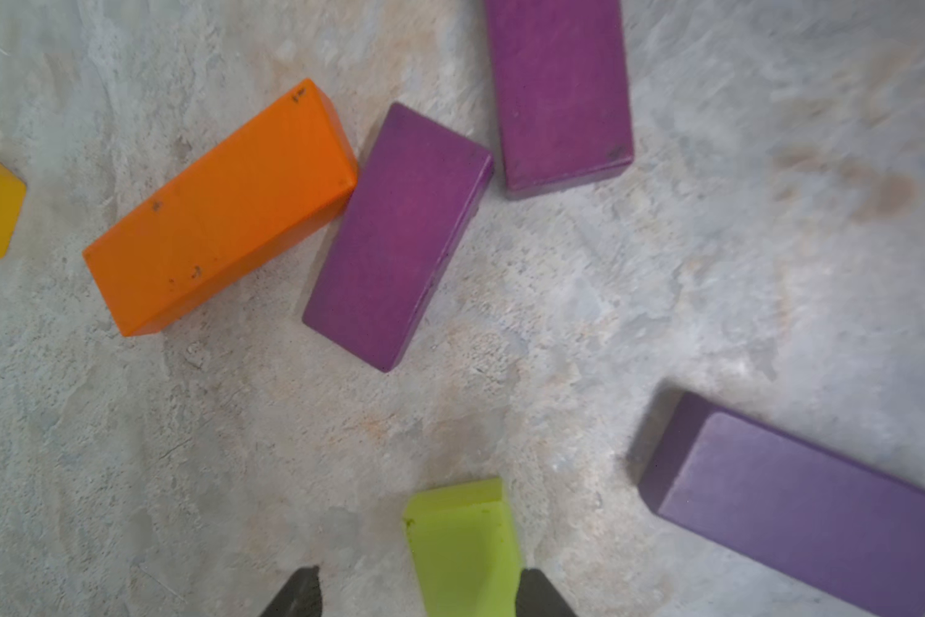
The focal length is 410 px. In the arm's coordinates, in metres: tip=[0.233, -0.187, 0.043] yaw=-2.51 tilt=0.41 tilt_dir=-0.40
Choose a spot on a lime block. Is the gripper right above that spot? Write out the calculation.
Lime block: pixel (460, 537)
Going straight down, the gripper lands at: (435, 538)
Offset right in the picture ≈ 0.007 m
Offset up in the picture ≈ 0.001 m
Picture right, in the arm's axes = (cos(yaw), sin(yaw)) = (cos(-2.51), sin(-2.51)) = (-0.807, -0.590)
Picture up, in the arm's axes = (-sin(yaw), cos(yaw)) = (0.590, -0.807)
Move = offset right × picture right + offset up × picture up = 0.007 × (-0.807, -0.590) + 0.001 × (0.590, -0.807) = (-0.005, -0.005) m
New position = tip + move = (0.233, -0.187) + (-0.005, -0.005) = (0.228, -0.192) m
Length of the move = √((-0.005)² + (-0.005)²) = 0.007 m
Lined up (within 0.02 m)? 0.007 < 0.02, so yes
